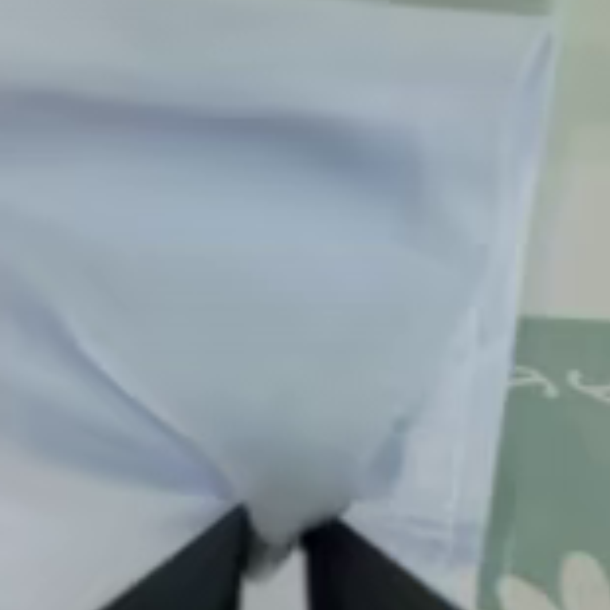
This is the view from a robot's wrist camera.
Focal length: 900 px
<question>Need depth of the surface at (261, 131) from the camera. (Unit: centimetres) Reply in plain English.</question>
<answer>Measured from the camera, the surface at (261, 131) is 23.4 centimetres away.</answer>
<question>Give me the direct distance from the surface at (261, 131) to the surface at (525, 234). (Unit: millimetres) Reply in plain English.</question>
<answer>The distance of the surface at (261, 131) from the surface at (525, 234) is about 71 millimetres.</answer>
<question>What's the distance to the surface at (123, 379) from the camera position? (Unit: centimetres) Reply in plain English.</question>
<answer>The estimated depth of the surface at (123, 379) from the camera is 27.9 centimetres.</answer>
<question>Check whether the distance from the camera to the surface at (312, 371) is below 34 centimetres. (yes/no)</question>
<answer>yes</answer>
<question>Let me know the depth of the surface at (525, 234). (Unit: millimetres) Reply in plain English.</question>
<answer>From the lens, the surface at (525, 234) is about 228 millimetres away.</answer>
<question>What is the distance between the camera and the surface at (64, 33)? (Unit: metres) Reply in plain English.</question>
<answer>The camera sees the surface at (64, 33) at a depth of 0.234 metres.</answer>
